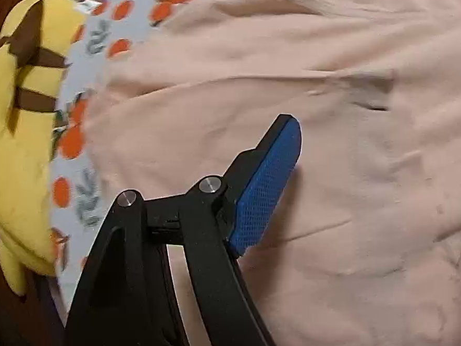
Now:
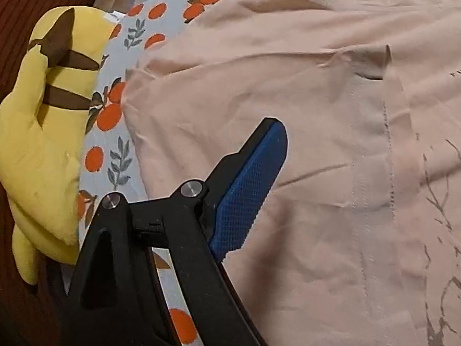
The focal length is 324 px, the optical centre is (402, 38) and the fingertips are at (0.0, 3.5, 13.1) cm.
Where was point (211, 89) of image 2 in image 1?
[180, 119]
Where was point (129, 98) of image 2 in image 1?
[90, 124]
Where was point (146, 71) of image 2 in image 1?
[108, 91]
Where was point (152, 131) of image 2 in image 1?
[116, 168]
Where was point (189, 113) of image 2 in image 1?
[154, 149]
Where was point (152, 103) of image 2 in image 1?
[114, 133]
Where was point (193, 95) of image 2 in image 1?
[159, 125]
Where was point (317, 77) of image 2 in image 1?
[308, 108]
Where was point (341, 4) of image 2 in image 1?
[335, 9]
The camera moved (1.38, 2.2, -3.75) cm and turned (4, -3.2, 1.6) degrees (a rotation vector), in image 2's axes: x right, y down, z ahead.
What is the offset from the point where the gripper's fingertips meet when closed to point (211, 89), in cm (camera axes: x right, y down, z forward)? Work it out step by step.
Match in image 1: (180, 119)
Lens distortion: too large to triangulate
Depth ~ 16.8 cm
Right of the camera ~ -11.4 cm
Down from the camera ~ 3.1 cm
From the fingertips = (right, down, depth) - fingertips = (-11.4, 3.1, 16.8) - (0.0, 3.5, 13.1) = (-11.4, -0.4, 3.7) cm
Is that point where the fingertips would close? no
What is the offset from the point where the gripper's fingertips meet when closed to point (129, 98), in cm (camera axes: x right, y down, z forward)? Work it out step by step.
Match in image 1: (90, 124)
Lens distortion: too large to triangulate
Depth ~ 15.5 cm
Right of the camera ~ -18.2 cm
Down from the camera ~ 4.0 cm
From the fingertips = (right, down, depth) - fingertips = (-18.2, 4.0, 15.5) - (0.0, 3.5, 13.1) = (-18.2, 0.5, 2.4) cm
Is that point where the fingertips would close? no
